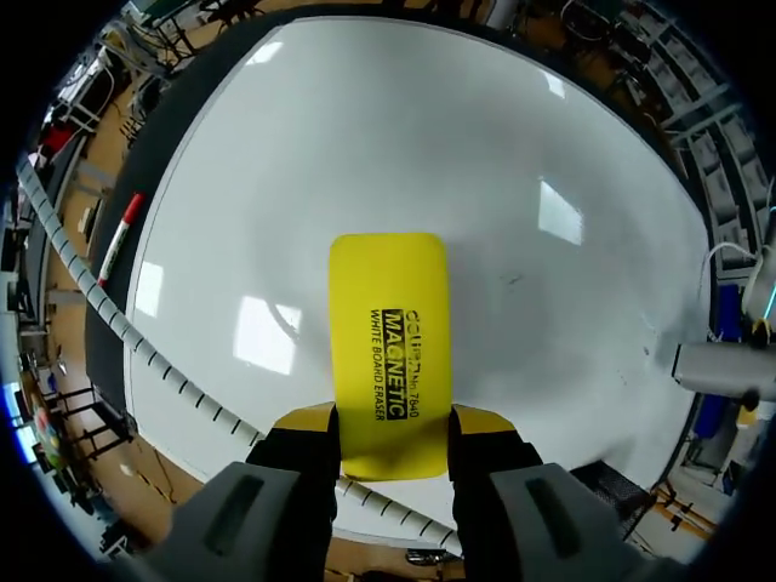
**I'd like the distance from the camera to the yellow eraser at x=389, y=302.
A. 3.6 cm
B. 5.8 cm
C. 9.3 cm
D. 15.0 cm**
C

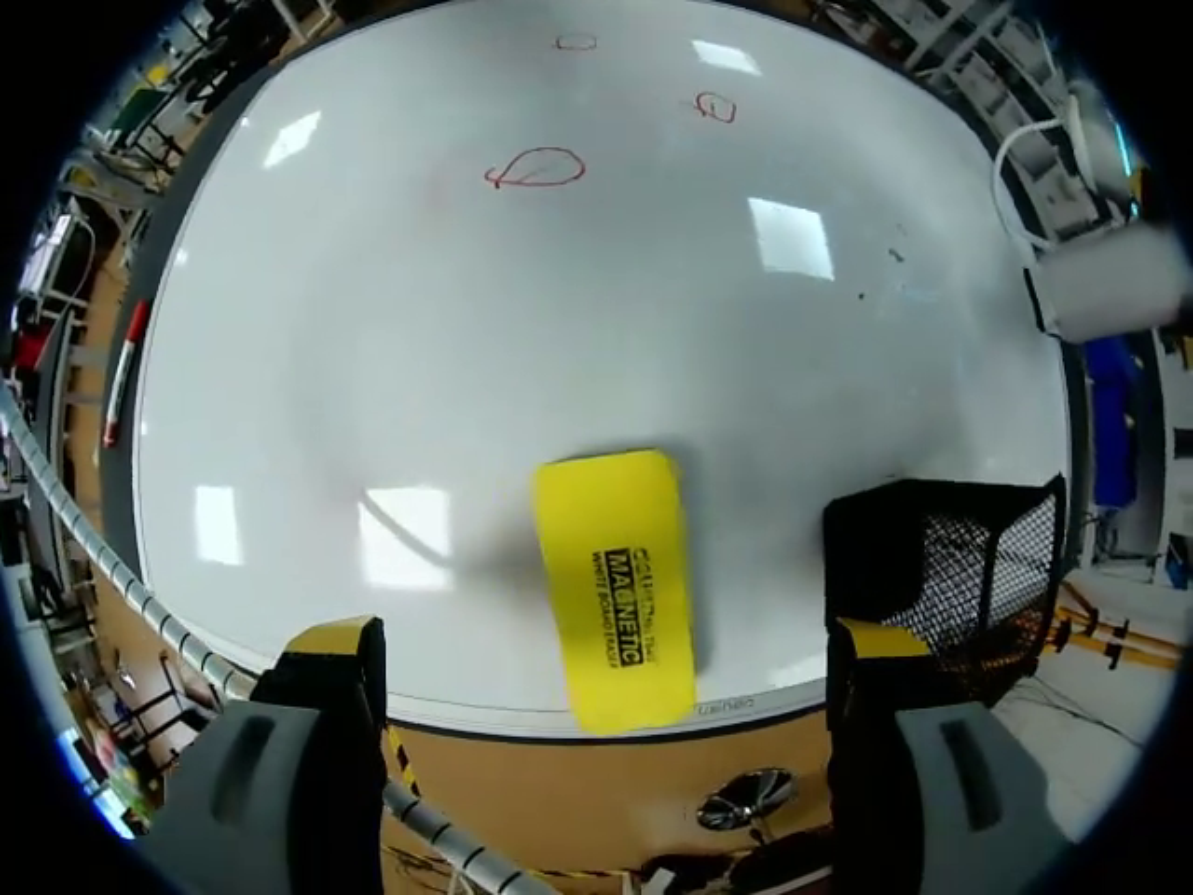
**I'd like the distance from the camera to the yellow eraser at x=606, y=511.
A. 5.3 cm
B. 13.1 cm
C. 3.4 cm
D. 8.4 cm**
B

